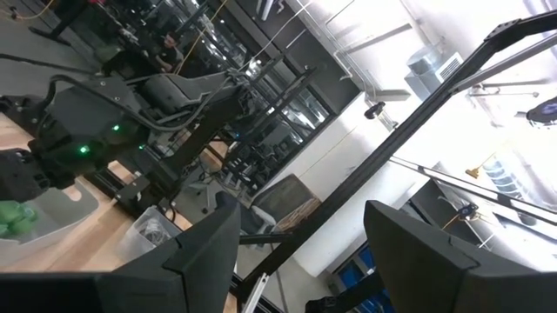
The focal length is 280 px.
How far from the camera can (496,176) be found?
3.149 m

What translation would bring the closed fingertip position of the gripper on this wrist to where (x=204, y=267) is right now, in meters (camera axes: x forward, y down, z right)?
(-0.043, 0.007, -0.028)

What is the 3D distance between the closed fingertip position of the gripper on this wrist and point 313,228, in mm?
680

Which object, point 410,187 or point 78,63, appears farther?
point 410,187

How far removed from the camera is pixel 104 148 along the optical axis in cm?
35.6

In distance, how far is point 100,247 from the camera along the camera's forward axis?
1.768 feet

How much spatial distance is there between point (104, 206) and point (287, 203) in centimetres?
213.1

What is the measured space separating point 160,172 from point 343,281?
472.6cm

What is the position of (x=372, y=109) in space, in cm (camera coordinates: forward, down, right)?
(453.8, -81.0, 149.1)

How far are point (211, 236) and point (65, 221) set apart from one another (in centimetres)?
54.5

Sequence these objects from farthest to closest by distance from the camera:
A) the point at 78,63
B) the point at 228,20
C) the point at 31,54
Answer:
the point at 228,20, the point at 78,63, the point at 31,54

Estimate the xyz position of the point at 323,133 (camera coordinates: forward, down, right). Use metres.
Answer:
(4.664, -0.428, 0.709)

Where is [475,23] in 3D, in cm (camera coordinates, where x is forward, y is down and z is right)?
(233.7, -113.6, 163.6)

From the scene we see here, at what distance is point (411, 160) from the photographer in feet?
11.951

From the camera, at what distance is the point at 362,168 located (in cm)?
77.1

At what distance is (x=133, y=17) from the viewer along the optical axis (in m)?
3.931

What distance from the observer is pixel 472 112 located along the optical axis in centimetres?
335.2

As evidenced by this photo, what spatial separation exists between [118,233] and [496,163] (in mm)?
3734

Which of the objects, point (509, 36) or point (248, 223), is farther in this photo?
point (248, 223)

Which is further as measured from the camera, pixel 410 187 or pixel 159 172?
pixel 410 187

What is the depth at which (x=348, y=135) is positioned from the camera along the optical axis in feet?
15.254

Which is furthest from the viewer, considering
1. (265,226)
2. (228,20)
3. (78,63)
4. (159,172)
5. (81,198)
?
(228,20)

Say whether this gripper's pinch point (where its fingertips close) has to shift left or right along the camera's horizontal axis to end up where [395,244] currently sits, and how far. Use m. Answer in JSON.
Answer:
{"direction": "right", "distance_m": 0.024}

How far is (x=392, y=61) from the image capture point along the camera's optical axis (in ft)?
12.225

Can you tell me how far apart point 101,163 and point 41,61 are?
366.1cm

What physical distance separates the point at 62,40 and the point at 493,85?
547.8cm

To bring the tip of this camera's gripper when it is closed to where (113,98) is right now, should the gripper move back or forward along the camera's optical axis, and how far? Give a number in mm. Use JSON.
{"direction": "forward", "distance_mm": 205}
